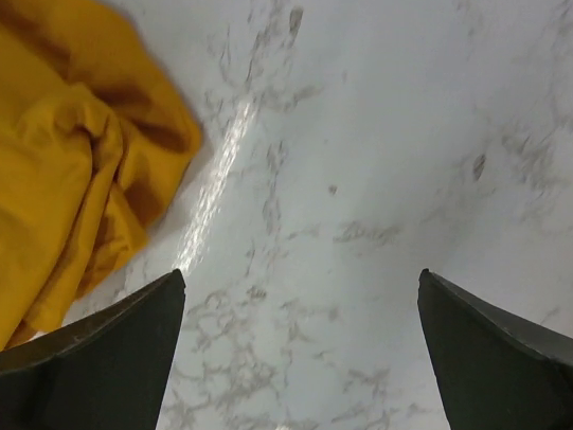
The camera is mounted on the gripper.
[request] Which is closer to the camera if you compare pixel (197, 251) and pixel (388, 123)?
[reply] Pixel (388, 123).
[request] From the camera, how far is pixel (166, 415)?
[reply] ~29.8cm.
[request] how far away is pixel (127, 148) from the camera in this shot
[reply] ~23.3cm.
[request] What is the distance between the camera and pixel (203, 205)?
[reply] ~26.4cm.
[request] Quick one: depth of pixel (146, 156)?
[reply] ~23.6cm.
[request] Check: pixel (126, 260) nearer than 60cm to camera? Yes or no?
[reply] Yes.
